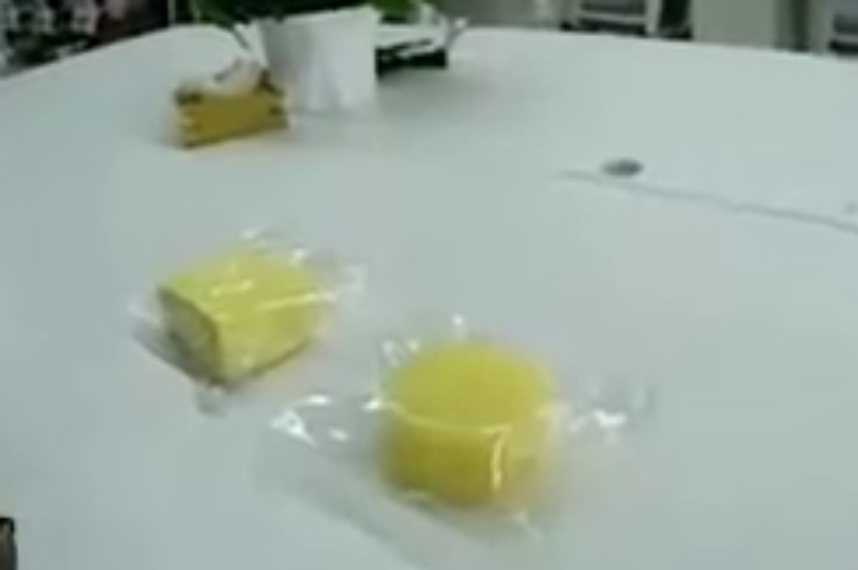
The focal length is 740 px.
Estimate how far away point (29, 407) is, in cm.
38.3
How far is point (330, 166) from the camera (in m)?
0.74
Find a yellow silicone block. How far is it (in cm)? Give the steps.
Position in the image: (464, 403)
Opposite edges: (383, 423), (551, 423)
Size in pixels = 551 - 383 = 168 px
Physical size ~ 7.3 cm
Depth = focal length * physical size / size in pixels = 740 * 7.3 / 168 = 32.2 cm
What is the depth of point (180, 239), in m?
0.60
